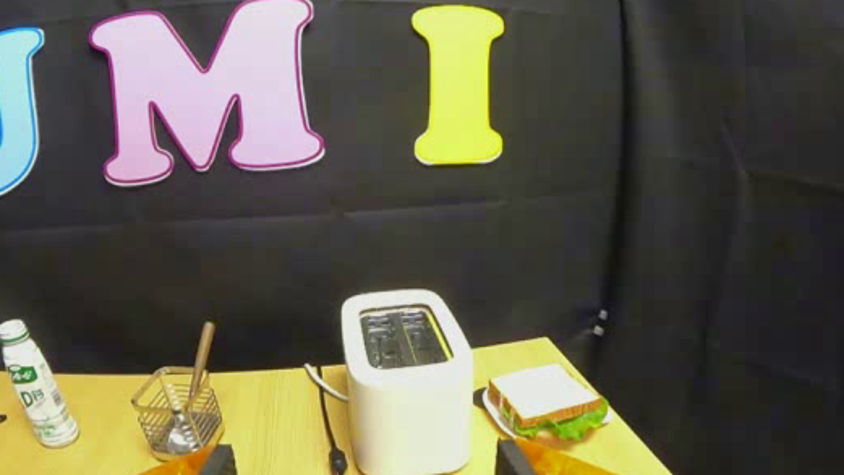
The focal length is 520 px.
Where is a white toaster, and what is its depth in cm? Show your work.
Pixel: (402, 341)
Endpoints: (348, 389), (472, 377)
Size in the image = sqrt((472 - 348)**2 + (389 - 377)**2) = 125 px
Real size ~ 12.2 cm
Depth = focal length * real size / size in the image = 520 * 12.2 / 125 = 50.8 cm
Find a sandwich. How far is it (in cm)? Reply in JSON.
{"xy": [546, 406], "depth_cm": 54.5}
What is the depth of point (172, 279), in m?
0.856
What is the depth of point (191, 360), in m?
0.907
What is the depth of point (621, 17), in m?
0.899
